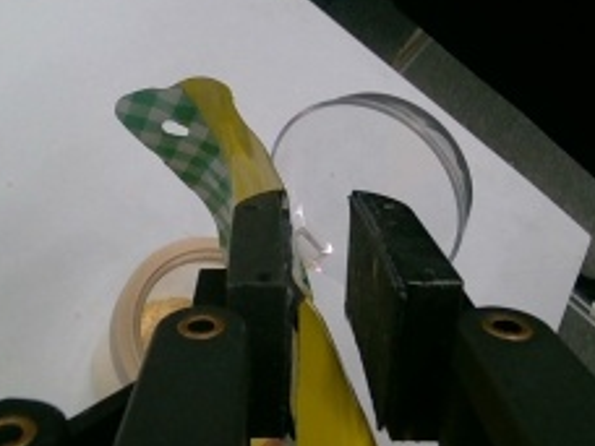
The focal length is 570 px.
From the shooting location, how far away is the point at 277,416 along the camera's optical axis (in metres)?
0.081

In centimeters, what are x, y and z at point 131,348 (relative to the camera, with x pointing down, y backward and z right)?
(4.7, -20.9, -6.2)

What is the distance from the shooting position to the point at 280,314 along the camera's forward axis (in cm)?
8.0

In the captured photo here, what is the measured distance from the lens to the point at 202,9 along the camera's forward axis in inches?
16.62

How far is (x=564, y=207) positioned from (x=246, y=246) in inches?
64.95

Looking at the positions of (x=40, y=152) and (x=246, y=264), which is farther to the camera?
(x=40, y=152)

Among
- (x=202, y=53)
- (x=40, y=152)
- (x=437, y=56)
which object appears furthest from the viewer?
(x=437, y=56)

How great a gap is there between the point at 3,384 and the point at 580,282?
1.452m

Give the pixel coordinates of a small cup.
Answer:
(152,298)

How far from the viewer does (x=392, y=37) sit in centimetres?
145.3

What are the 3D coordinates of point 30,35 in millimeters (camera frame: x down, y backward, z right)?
(-121, -354, -172)

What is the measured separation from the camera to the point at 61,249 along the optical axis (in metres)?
0.305

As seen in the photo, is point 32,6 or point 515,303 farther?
point 515,303

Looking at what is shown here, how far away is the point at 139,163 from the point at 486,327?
30.2cm

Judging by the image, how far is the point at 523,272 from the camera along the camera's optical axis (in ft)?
1.428

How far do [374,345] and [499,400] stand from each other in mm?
28

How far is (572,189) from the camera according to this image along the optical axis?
1575 mm

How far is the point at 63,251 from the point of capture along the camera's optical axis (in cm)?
30.5
